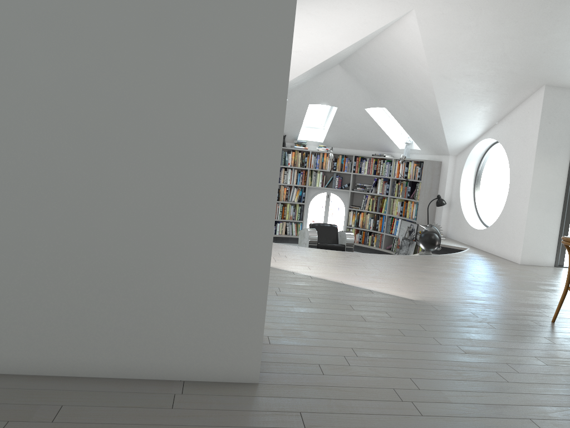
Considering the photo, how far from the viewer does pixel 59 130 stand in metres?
2.21

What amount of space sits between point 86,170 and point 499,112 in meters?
6.66

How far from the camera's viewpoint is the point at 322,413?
7.27 feet

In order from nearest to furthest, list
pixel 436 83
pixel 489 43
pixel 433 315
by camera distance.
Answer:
pixel 433 315 < pixel 489 43 < pixel 436 83

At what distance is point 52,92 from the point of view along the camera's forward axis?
2196mm

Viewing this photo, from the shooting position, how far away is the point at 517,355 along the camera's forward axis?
127 inches

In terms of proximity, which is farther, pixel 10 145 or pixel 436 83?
pixel 436 83

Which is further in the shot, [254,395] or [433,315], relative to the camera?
[433,315]

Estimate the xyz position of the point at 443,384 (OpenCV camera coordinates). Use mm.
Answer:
(855, 995, 2655)

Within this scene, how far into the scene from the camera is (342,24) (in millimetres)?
5623

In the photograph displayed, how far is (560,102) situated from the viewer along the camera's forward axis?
667 centimetres

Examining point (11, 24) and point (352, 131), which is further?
point (352, 131)

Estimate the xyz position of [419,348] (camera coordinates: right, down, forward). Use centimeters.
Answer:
(86, 95, 316)

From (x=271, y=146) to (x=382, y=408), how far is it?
1.34 m

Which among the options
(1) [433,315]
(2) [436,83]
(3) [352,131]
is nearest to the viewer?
(1) [433,315]

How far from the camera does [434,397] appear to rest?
97.8 inches

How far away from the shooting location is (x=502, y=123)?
7.55 metres

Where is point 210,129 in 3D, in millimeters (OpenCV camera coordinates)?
(-349, -327, 2301)

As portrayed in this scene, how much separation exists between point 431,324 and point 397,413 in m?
1.51

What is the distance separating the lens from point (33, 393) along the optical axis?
2139 mm

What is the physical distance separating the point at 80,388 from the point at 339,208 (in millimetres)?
34216

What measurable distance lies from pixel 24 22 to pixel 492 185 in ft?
110

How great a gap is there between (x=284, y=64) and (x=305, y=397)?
1.58 m
